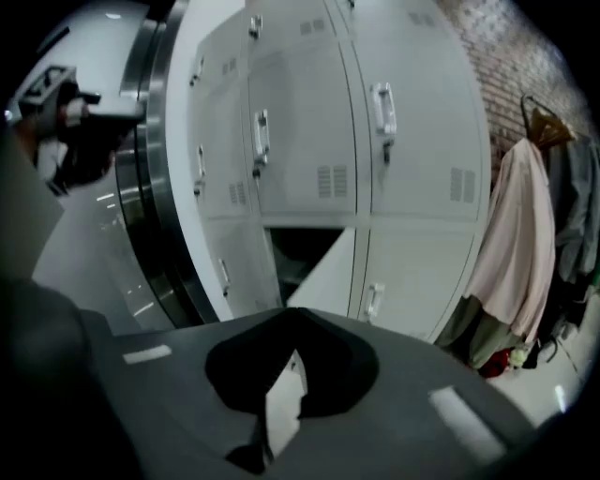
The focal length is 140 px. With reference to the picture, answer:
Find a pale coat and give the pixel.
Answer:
(512, 247)

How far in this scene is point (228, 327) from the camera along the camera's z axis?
66mm
